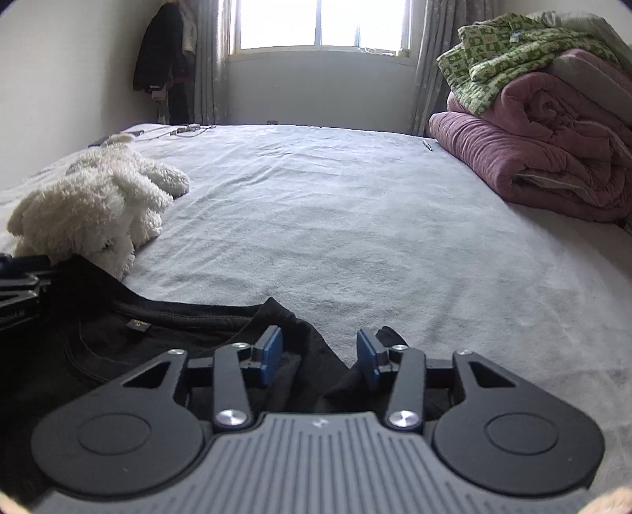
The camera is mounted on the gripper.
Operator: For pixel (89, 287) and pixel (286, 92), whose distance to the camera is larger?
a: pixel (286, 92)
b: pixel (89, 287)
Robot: a
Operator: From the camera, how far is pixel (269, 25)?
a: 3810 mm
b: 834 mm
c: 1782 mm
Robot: c
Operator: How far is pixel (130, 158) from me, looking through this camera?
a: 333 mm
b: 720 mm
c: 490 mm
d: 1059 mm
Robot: a
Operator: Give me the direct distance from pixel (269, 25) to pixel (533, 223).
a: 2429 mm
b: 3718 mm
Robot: a
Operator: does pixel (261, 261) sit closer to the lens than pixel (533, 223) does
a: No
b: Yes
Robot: b
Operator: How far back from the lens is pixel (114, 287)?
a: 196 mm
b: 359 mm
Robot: a
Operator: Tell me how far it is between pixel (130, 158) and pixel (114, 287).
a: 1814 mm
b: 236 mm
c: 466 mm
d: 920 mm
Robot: b
